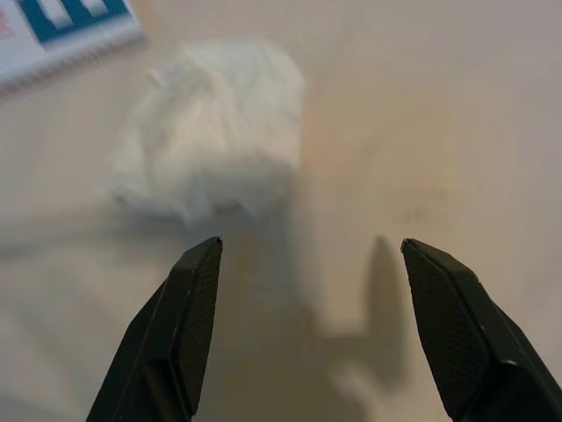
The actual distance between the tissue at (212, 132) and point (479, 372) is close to 10.2 centimeters.
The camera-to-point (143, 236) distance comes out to 11.8 centimeters.
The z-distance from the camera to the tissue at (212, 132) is 12.5 centimeters.
